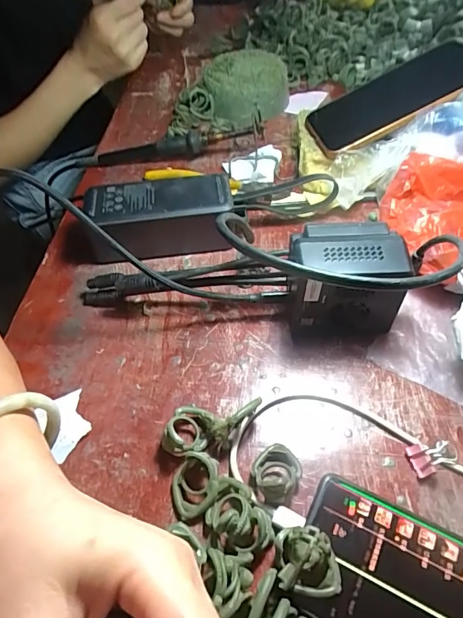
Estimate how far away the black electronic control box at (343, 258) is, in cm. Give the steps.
Endpoints: (288, 258), (411, 258)
True span ≈ 9.1 cm
Span in the image = 411 − 288 = 123 px
Focal length ≈ 440 px
Distance = focal length × true span ÷ span in the image = 440 × 9.1 ÷ 123 = 32.6 cm
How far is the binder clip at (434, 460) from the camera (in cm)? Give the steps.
Endpoints: (408, 461), (457, 457)
True span ≈ 3.1 cm
Span in the image = √((457 − 408)² + (461 − 457)²) = 49 px
Distance = focal length × true span ÷ span in the image = 440 × 3.1 ÷ 49 = 27.8 cm
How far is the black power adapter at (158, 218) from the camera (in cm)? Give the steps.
Endpoints: (85, 213), (232, 196)
True span ≈ 13.2 cm
Span in the image = √((232 − 85)² + (213 − 196)²) = 148 px
Distance = focal length × true span ÷ span in the image = 440 × 13.2 ÷ 148 = 39.2 cm
